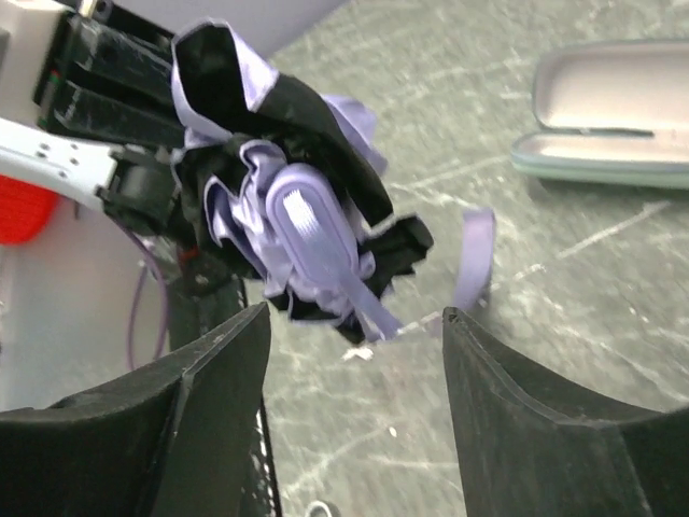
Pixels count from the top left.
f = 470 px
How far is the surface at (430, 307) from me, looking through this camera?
44.8 centimetres
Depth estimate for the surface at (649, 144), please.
39.4 centimetres
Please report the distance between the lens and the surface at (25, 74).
23.5 centimetres
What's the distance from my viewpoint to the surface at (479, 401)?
9.0 centimetres
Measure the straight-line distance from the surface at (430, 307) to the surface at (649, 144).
24.4 centimetres
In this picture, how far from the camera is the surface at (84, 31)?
22.7 centimetres
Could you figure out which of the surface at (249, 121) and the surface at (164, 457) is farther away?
The surface at (249, 121)
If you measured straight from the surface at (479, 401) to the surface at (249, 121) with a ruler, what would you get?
17.2 centimetres
